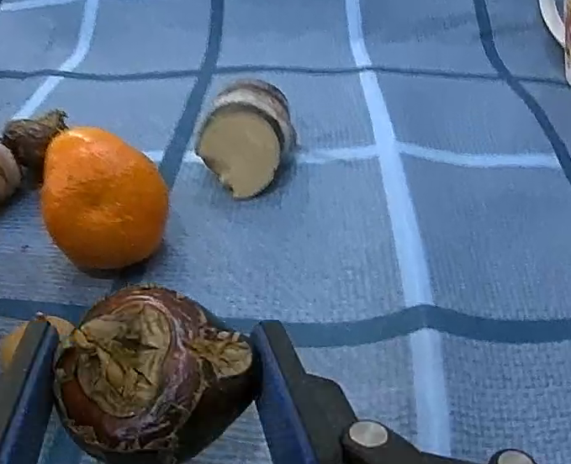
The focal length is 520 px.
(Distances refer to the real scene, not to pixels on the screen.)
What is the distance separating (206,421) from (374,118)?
209mm

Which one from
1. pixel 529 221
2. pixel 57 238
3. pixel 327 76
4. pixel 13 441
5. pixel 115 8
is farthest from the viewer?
pixel 115 8

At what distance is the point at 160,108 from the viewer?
0.958ft

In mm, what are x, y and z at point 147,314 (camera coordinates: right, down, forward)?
(-29, 18, 107)

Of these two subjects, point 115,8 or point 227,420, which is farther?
point 115,8

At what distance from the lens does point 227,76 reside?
0.32 meters

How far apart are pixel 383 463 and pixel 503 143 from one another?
22.7 cm

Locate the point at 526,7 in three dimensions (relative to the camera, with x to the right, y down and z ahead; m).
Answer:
(0.205, -0.170, 0.357)

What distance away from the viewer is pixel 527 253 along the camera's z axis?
199 millimetres

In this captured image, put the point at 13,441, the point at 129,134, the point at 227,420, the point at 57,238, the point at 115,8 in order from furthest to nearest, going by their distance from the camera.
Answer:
the point at 115,8 > the point at 129,134 > the point at 57,238 > the point at 227,420 > the point at 13,441

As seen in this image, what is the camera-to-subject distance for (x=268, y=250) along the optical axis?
199 millimetres

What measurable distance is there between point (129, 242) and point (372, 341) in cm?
9.0

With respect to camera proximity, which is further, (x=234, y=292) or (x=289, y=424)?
(x=234, y=292)

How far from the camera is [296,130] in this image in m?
0.27

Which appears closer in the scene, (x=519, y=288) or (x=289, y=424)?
(x=289, y=424)

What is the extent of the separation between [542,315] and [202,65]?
10.45 inches

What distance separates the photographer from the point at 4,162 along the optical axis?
208 millimetres

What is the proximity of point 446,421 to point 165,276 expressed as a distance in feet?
0.37

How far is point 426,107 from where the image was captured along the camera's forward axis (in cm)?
28.7

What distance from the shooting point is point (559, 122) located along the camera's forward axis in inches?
11.08

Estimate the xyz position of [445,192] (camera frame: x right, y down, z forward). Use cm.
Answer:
(7.2, -1.6, 22.4)

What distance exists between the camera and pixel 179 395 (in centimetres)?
9.7

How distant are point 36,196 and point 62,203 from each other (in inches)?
2.69
